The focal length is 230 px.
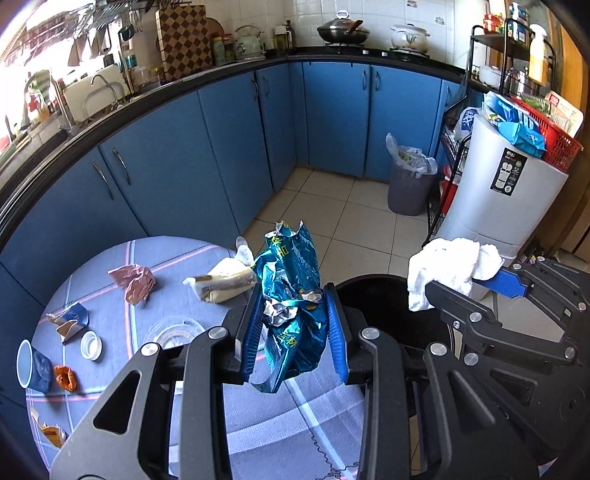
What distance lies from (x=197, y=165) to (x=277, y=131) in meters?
0.588

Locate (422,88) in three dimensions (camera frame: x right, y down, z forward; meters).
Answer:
(0.643, -0.745, 0.826)

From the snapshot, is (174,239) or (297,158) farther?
(297,158)

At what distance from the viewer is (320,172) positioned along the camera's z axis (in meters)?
1.483

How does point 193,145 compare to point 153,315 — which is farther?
point 193,145

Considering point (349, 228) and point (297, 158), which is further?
point (297, 158)

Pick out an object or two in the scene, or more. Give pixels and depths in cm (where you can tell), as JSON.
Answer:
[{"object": "table", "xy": [110, 266]}, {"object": "crumpled teal foil wrapper", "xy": [293, 314], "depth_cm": 9.6}]

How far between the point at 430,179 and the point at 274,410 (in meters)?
1.141

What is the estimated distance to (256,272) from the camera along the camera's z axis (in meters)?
0.110

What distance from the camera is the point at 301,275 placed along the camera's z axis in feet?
0.344

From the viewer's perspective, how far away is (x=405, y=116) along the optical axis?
38.46 inches

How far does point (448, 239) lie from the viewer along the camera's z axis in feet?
2.222

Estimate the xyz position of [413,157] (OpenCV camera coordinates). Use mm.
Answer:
(612, -412, 1002)

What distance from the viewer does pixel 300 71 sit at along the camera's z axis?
101.3 cm

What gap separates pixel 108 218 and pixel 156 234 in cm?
18.6

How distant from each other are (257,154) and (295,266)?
103.1 centimetres

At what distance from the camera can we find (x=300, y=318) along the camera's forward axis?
0.096 meters

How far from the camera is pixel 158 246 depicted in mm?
301
